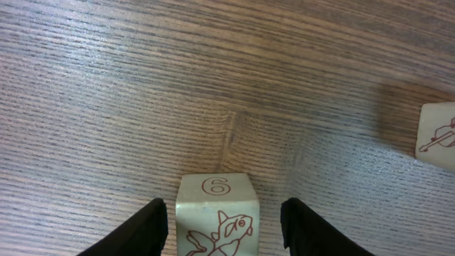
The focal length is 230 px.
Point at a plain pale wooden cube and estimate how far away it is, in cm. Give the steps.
Location: (217, 203)
Endpoints: (176, 214), (259, 214)
Size in the image = 259 - 176 = 83 px
Physical size ≈ 3.0 cm
Distance = focal length · physical size / size in the image = 230 · 3.0 / 83 = 8.3 cm
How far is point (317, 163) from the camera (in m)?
0.12
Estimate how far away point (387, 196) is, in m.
0.12
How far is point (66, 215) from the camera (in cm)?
11.0
